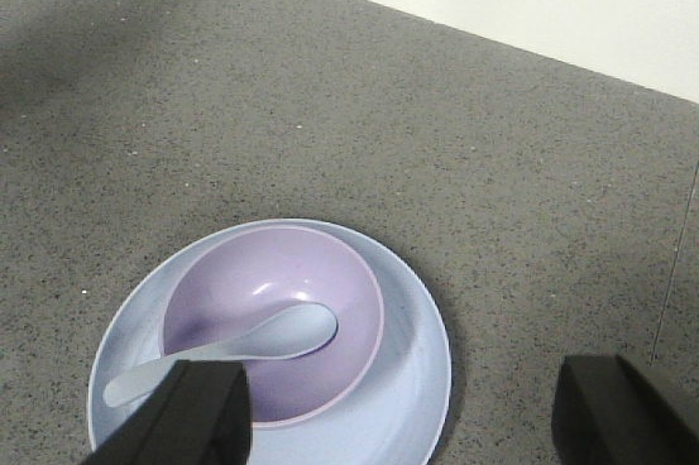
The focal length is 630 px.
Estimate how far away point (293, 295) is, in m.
0.43
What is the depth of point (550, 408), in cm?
41.1
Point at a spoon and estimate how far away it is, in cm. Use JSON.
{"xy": [301, 327], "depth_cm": 41.8}
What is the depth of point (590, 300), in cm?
46.1
